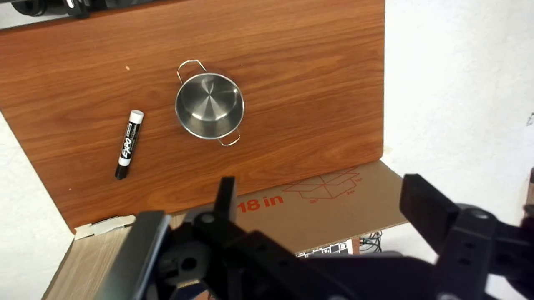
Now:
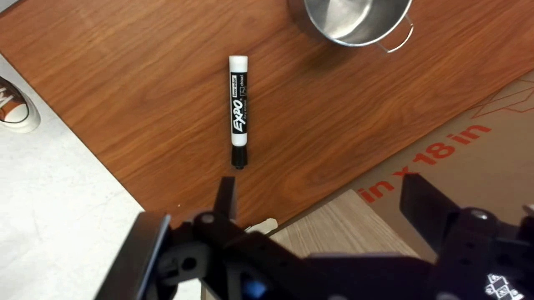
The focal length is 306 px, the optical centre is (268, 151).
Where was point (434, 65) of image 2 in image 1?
[266, 153]
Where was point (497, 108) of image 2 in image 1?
[297, 190]
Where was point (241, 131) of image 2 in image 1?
[126, 157]
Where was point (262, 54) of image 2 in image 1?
[155, 115]
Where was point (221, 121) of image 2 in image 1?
[116, 145]
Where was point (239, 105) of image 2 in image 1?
[129, 141]
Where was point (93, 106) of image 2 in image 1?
[27, 110]
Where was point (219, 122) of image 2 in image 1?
[114, 146]
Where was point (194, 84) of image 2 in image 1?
[103, 118]
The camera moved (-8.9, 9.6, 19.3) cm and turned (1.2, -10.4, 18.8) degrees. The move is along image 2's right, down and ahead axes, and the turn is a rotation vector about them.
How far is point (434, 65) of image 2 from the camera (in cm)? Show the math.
Match in image 1: (266, 153)
Lens distortion: small
Without the rotation = (266, 153) rotated by (-1.2, 10.4, -18.8) degrees = (323, 151)
Shift in x = 323 - 434 = -111 px
Pixels from centre = 323 - 268 = 55 px
Depth = (focal length · move right - pixels from centre · move ahead) / shift = (306 · (-8.9) - 55 · 19.3) / (-111) = (-2723.4 - 1061.5) / (-111) = -3784.9 / (-111) = 34.1 cm
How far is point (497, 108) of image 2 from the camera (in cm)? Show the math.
Match in image 1: (297, 190)
Lens distortion: small
Without the rotation = (297, 190) rotated by (-1.2, 10.4, -18.8) degrees = (367, 177)
Shift in x = 367 - 497 = -130 px
Pixels from centre = 367 - 268 = 99 px
Depth = (focal length · move right - pixels from centre · move ahead) / shift = (306 · (-8.9) - 99 · 19.3) / (-130) = (-2723.4 - 1910.7) / (-130) = -4634.1 / (-130) = 35.6 cm
